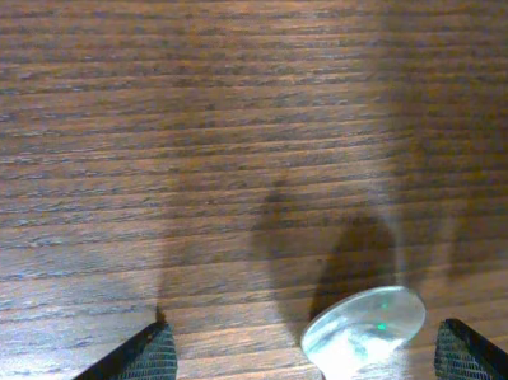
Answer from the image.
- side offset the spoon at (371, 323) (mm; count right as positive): 17
